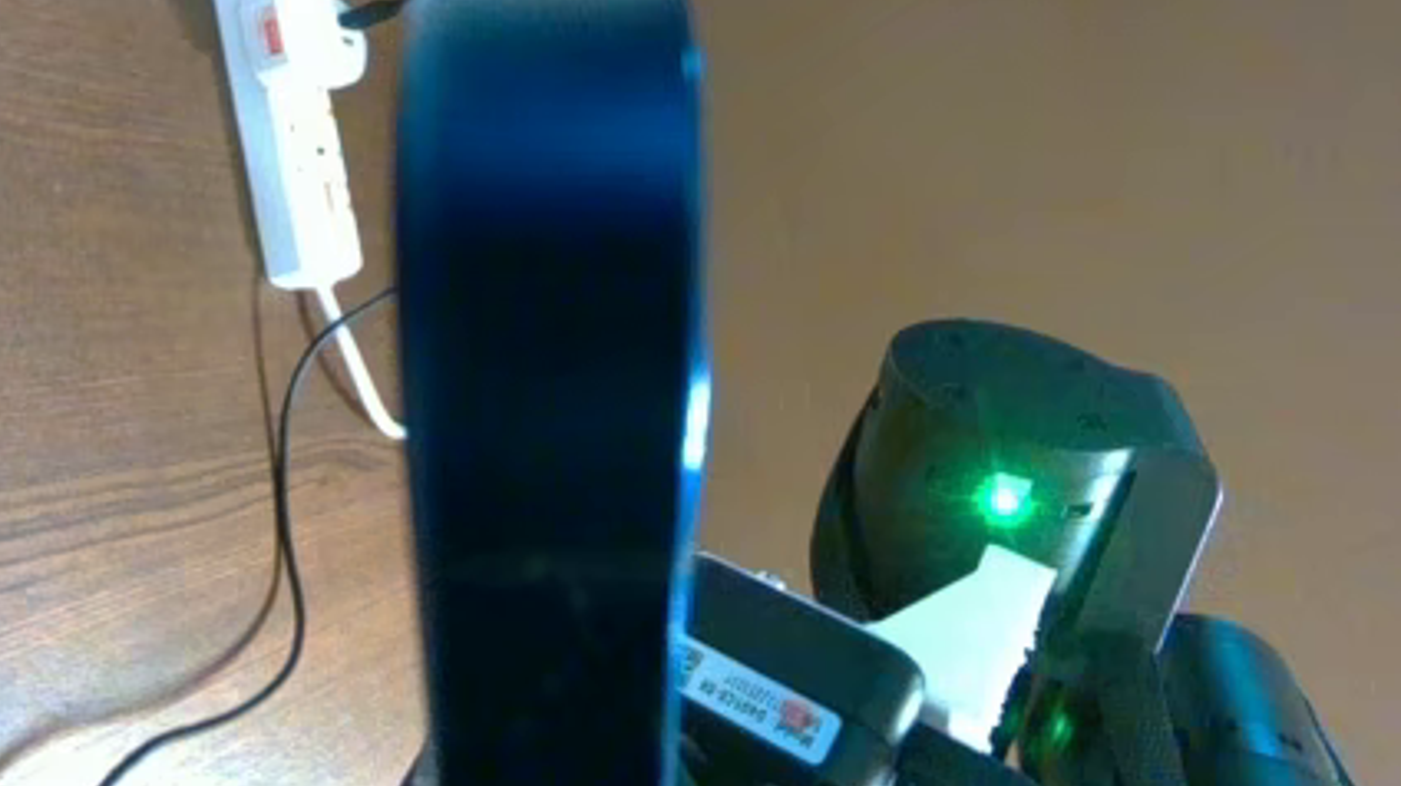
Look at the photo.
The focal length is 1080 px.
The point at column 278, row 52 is 4.1 cm above the work surface.
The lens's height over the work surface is 35.1 cm.
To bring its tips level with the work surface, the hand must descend 30.7 cm.
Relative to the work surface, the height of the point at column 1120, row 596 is 36.2 cm.
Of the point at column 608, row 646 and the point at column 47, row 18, the point at column 608, row 646 is higher.
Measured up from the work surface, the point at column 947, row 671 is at 33.3 cm.
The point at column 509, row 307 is 33.2 cm above the work surface.
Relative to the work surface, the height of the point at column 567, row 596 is 33.1 cm.
